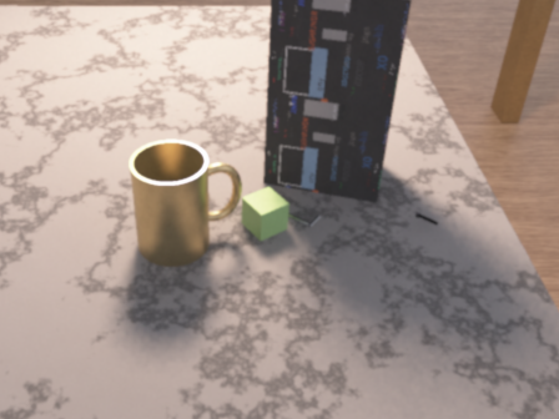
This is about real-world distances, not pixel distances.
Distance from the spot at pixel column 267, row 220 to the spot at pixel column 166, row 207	11.9 cm
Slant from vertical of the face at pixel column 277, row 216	1 deg
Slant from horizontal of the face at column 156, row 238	90 deg
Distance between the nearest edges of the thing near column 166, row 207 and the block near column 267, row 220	0.9 cm
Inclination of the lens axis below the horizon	39 deg
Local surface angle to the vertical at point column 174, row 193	0 deg
